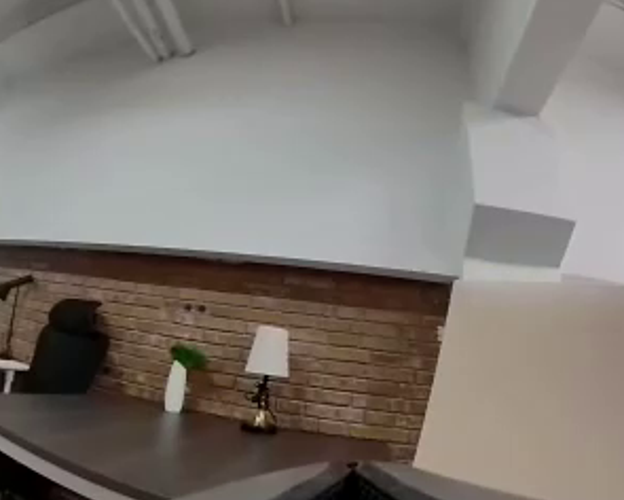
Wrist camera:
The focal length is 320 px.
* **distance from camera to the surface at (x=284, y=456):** 78cm
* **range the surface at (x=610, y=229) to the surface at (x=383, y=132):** 122cm
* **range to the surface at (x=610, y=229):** 118cm
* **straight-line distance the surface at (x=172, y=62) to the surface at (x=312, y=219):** 165cm
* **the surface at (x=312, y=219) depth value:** 138cm
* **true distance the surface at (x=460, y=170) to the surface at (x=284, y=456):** 128cm
